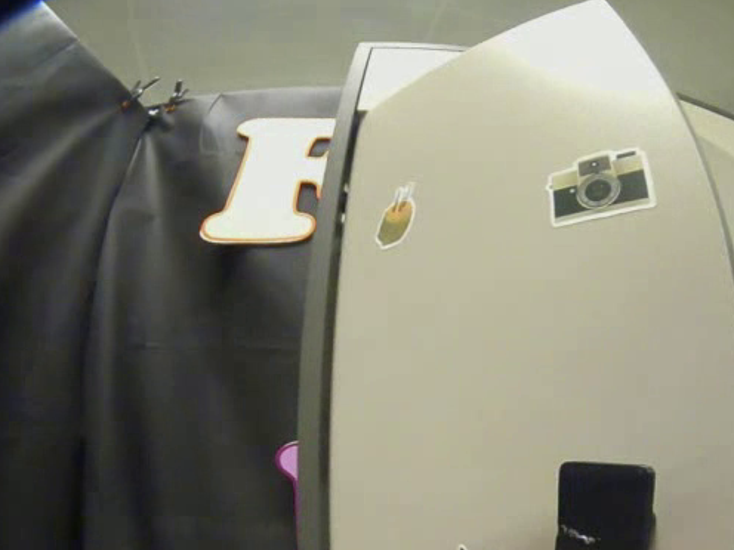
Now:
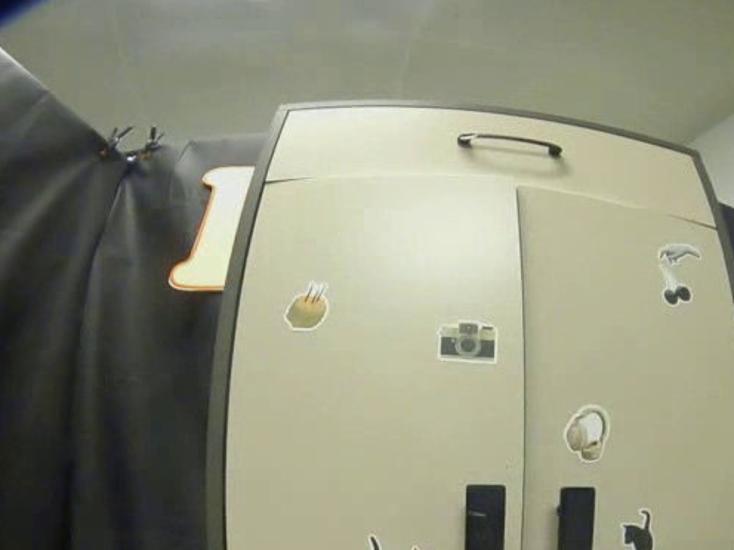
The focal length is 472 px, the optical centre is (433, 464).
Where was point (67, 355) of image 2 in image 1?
[79, 317]
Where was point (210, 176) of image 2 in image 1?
[246, 127]
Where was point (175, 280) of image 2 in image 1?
[207, 232]
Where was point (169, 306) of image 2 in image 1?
[197, 264]
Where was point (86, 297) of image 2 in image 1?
[102, 254]
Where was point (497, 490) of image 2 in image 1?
[636, 462]
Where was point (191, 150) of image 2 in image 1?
[222, 102]
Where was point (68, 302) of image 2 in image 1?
[82, 258]
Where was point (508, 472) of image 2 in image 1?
[656, 443]
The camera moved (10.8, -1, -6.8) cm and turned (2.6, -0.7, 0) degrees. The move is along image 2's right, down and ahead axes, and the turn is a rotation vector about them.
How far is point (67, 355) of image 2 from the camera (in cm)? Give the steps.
In image 1: (79, 317)
Lens distortion: too large to triangulate
Estimated depth ≈ 59.9 cm
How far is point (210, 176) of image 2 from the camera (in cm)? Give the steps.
In image 1: (246, 127)
Lens distortion: too large to triangulate
Estimated depth ≈ 66.8 cm
